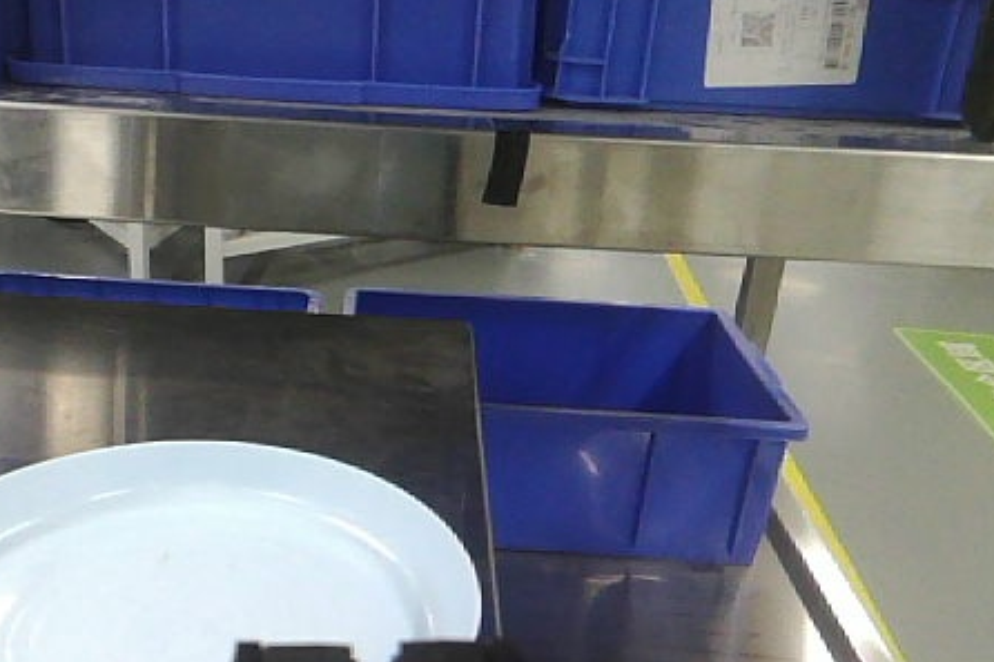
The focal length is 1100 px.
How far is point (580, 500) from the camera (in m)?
1.120
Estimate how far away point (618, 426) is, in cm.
108.1
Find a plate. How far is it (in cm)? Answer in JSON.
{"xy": [43, 634], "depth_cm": 35.0}
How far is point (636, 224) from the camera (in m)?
0.591
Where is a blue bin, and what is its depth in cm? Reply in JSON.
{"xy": [638, 422], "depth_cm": 107.7}
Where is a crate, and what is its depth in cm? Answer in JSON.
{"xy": [712, 16], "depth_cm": 74.4}
